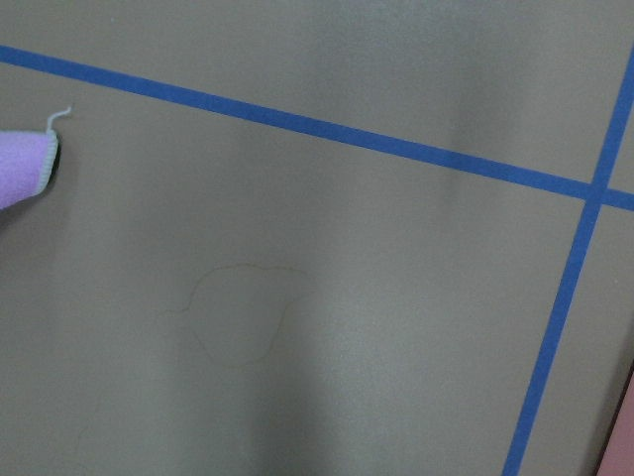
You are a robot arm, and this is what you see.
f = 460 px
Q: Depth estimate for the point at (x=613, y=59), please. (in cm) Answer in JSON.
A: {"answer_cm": 26.7}
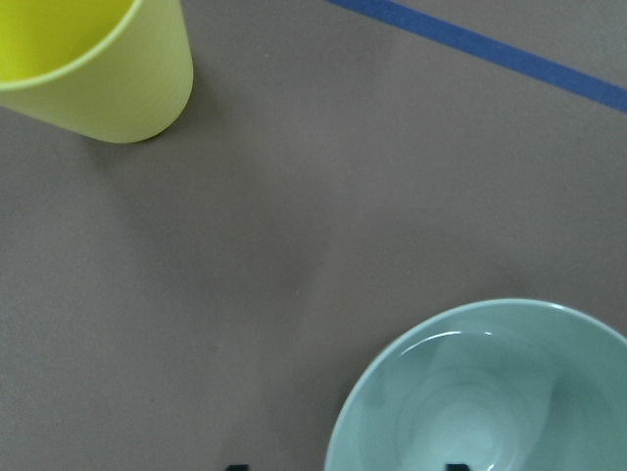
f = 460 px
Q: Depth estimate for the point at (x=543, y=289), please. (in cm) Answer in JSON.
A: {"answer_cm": 19.1}
